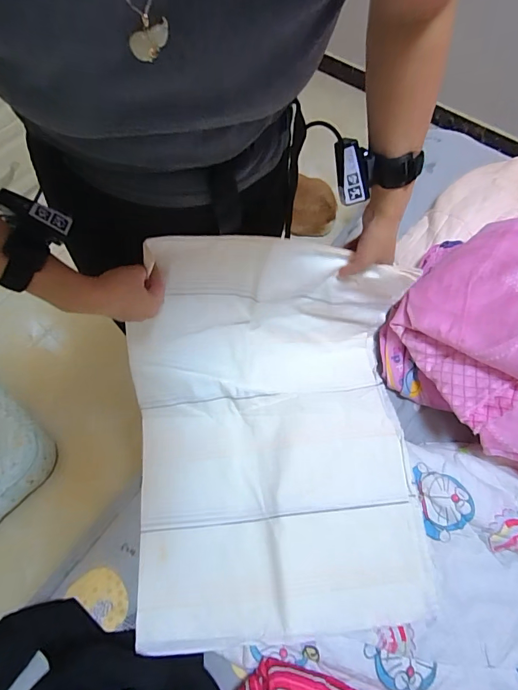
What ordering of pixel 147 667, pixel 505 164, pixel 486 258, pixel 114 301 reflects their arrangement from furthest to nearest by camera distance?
pixel 505 164 → pixel 486 258 → pixel 147 667 → pixel 114 301

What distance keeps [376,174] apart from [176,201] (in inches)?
9.57

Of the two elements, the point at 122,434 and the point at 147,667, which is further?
the point at 122,434

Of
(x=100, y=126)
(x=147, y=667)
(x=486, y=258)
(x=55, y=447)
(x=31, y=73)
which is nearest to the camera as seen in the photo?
(x=31, y=73)

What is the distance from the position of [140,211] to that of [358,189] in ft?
0.993

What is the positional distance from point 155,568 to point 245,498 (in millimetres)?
162

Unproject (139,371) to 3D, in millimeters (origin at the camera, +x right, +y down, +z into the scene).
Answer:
(-192, 43, 640)

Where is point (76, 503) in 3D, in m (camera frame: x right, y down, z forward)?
(-0.502, 0.441, 1.093)

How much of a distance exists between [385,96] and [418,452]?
0.486 meters

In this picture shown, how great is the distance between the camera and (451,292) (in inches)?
24.52

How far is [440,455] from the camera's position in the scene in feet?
2.015

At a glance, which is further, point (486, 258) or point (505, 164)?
point (505, 164)

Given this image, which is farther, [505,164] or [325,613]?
[505,164]

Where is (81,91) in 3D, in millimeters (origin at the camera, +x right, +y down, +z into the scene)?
(-107, -153, 244)

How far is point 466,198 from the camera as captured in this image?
33.24 inches

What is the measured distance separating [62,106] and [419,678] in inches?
28.45

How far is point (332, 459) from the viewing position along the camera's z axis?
0.610 metres

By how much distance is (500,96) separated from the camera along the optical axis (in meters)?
2.139

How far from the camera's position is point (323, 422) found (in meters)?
0.640

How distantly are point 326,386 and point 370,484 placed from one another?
173 millimetres

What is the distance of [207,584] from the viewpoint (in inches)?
21.85

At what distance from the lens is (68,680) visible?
515 mm

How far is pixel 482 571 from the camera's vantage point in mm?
550
